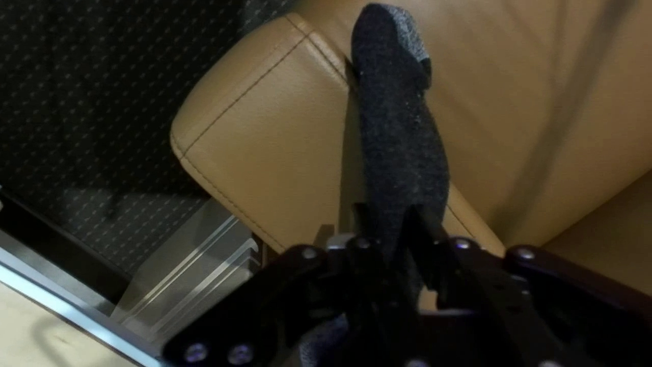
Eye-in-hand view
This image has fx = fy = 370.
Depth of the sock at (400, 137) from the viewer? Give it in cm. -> 17.9 cm.
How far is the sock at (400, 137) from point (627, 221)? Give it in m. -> 0.504 m.
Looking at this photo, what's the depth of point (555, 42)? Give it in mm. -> 394 mm.
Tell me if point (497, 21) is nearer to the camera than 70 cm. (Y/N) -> Y.
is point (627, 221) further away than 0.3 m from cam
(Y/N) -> Y.
